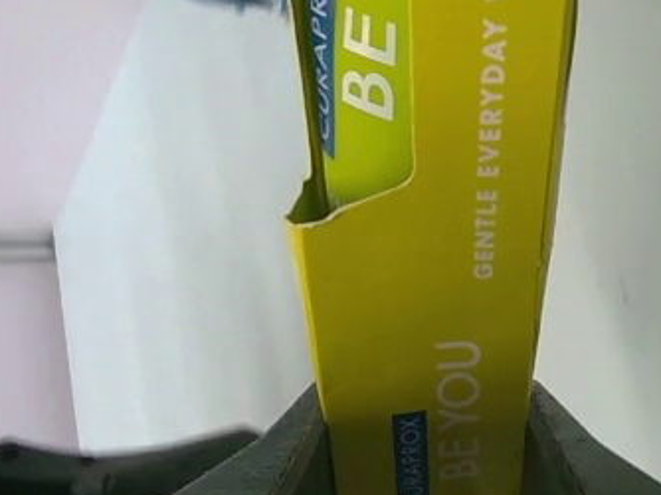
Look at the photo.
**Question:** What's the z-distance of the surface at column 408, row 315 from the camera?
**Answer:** The estimated depth of the surface at column 408, row 315 from the camera is 0.10 metres.

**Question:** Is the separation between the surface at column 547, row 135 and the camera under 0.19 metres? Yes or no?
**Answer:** yes

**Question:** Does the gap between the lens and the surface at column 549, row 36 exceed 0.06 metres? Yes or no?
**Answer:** yes

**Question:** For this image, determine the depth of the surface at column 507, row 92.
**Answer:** The distance from the camera to the surface at column 507, row 92 is 0.09 metres.

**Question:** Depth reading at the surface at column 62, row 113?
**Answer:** The surface at column 62, row 113 sits 0.81 metres from the camera.

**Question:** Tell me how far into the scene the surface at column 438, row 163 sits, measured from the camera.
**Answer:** As far as I can tell, the surface at column 438, row 163 is 0.09 metres from the camera.

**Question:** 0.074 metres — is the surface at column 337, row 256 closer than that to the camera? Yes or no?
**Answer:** no

